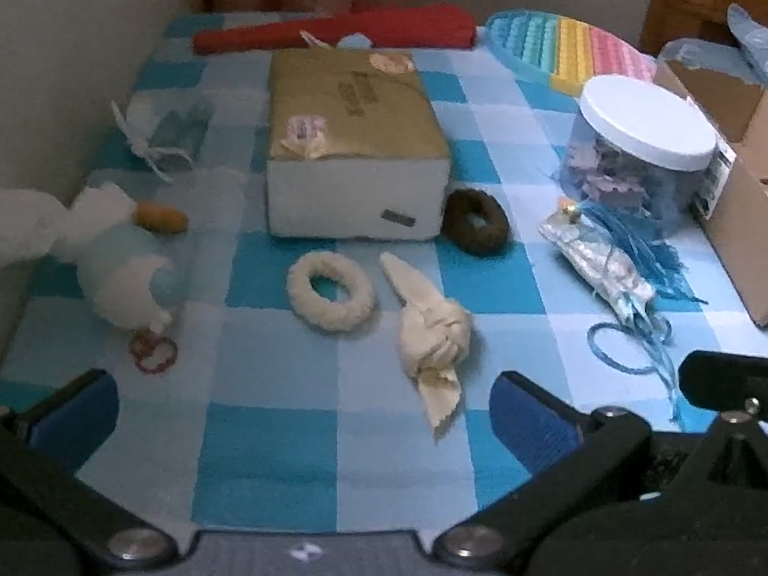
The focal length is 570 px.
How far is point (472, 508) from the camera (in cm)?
19.6
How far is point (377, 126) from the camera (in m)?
0.288
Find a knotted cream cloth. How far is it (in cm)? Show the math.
Pixel: (433, 335)
Opposite edges: (397, 347), (470, 333)
Apparent size = √((470 - 397)² + (347 - 333)²) = 74 px
Physical size ≈ 3.2 cm
Depth = focal length · physical size / apparent size = 570 · 3.2 / 74 = 24.6 cm
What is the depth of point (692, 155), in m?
0.274
